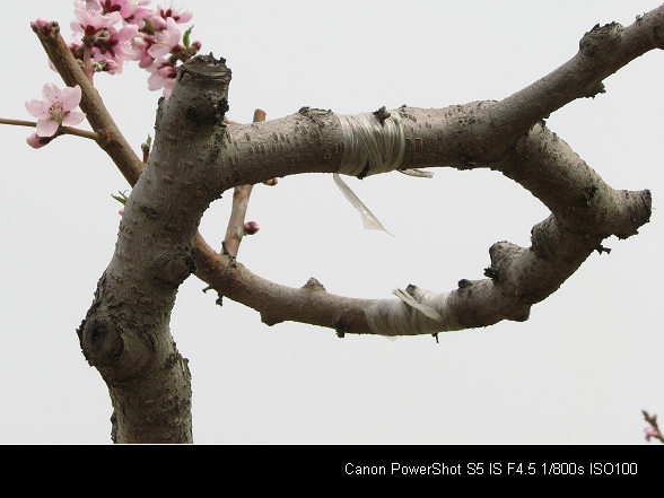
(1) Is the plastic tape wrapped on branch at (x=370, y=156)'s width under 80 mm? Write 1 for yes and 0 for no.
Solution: 1
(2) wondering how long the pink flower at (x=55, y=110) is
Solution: 40 mm
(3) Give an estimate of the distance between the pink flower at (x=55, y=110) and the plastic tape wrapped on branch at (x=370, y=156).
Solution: 173 mm
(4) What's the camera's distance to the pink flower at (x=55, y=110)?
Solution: 640 mm
